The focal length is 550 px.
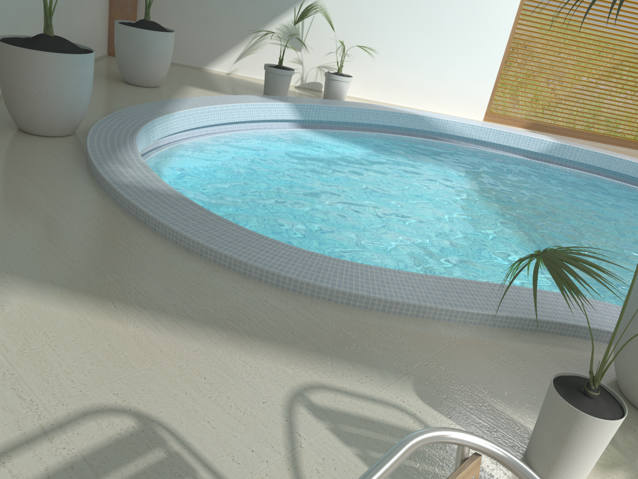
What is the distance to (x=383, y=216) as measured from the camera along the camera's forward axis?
478 cm

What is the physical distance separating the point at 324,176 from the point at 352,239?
146 centimetres

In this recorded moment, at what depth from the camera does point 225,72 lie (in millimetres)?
8254

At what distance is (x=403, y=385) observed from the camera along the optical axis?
89.0 inches

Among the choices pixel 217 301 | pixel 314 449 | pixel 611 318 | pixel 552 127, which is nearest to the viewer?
pixel 314 449

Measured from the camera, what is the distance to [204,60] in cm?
818

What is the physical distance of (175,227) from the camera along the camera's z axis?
9.84ft

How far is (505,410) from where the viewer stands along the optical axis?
224 cm

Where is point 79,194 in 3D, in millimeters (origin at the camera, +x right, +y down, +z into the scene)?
(-1449, -269, 3341)

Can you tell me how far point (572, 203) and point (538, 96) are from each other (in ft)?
33.4

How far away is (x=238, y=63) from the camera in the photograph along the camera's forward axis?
324 inches

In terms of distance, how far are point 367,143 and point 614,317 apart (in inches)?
177

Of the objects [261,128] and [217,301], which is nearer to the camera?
[217,301]

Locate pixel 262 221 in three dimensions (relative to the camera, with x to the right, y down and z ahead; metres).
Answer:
(-0.42, -0.13, 4.16)

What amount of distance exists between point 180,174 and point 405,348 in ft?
9.65

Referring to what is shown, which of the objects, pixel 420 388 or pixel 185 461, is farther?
pixel 420 388

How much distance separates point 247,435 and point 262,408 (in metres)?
0.14

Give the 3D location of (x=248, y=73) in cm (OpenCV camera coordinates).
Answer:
(-106, -249, 829)

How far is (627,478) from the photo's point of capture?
2.01 metres

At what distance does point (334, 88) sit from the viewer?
7.83 m

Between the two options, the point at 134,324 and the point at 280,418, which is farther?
the point at 134,324

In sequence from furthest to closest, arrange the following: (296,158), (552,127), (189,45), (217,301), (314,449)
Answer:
(552,127)
(189,45)
(296,158)
(217,301)
(314,449)

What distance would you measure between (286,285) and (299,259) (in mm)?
217
